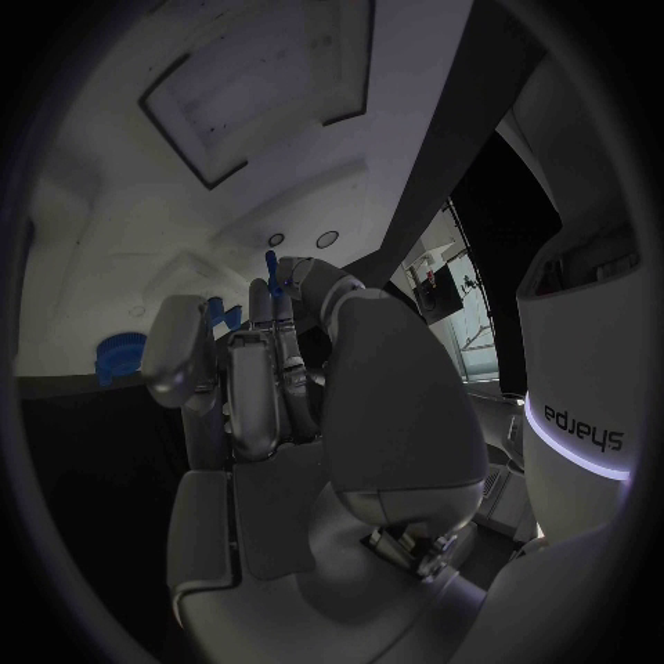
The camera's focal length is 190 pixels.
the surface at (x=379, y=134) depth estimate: 8.5 cm
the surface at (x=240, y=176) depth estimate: 7.5 cm
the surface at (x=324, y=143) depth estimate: 7.9 cm
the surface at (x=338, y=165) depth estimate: 9.5 cm
